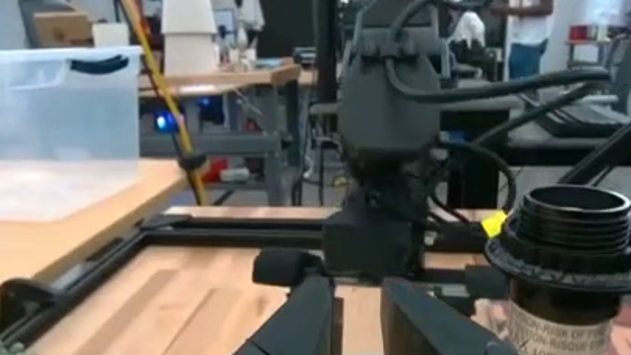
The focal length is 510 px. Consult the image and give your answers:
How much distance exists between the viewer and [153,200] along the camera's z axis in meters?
0.857

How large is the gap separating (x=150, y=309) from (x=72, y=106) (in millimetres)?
395

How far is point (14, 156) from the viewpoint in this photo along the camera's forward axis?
2.512ft

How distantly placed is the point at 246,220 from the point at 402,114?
50.0 centimetres

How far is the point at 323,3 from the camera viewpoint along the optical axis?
0.809 m

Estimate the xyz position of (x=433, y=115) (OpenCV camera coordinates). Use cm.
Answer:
(7.0, -3.6, 30.1)

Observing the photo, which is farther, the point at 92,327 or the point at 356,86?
the point at 92,327

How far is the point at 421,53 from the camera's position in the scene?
1.018 ft

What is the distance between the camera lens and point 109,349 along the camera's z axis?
18.61 inches

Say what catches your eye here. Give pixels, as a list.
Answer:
- socket (575, 249)

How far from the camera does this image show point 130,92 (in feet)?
2.808

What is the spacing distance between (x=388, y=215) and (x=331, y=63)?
1.759 ft

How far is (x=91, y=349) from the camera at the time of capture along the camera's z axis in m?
0.474

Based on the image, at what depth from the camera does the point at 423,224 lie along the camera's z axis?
331 millimetres

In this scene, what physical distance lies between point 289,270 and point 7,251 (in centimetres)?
48.3

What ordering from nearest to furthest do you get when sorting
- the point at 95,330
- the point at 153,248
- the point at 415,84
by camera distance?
the point at 415,84 < the point at 95,330 < the point at 153,248

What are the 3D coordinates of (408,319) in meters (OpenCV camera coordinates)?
(0.015, 0.024, 0.082)

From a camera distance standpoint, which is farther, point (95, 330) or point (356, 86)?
point (95, 330)
